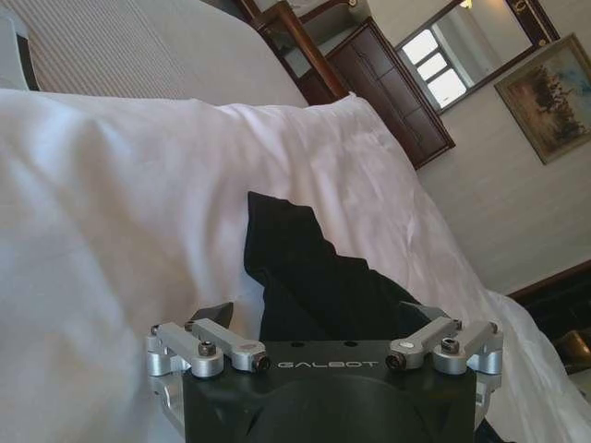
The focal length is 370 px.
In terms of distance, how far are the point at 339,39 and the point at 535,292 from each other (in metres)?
2.83

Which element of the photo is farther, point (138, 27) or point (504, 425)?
point (138, 27)

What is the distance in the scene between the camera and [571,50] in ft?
9.12

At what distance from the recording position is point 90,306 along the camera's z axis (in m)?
0.14

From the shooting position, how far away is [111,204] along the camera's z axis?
164 mm

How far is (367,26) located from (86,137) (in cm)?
297.7

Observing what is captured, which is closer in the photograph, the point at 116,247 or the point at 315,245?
the point at 116,247

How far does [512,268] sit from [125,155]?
384.0 centimetres

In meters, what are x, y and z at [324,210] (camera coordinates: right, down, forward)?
(0.028, -0.017, 0.389)

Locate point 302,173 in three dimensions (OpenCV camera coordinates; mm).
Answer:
(5, -56, 382)

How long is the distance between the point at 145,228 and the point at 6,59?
1.082 ft

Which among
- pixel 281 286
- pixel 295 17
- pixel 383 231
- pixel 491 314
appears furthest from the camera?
pixel 295 17

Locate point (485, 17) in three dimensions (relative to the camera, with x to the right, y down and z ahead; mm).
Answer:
(1470, -1654, 2836)

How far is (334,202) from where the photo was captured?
0.42m

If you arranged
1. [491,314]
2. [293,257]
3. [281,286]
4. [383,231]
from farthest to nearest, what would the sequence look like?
[491,314] > [383,231] > [293,257] > [281,286]

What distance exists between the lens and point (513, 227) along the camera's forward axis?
10.747 feet

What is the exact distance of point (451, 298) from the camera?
69.9cm

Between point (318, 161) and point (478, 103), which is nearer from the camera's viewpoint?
point (318, 161)

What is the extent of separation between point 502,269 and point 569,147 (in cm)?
118.0

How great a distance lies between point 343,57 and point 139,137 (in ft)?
9.60

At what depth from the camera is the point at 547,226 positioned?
3.20m

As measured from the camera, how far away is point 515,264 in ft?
11.03

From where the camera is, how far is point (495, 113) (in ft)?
10.00
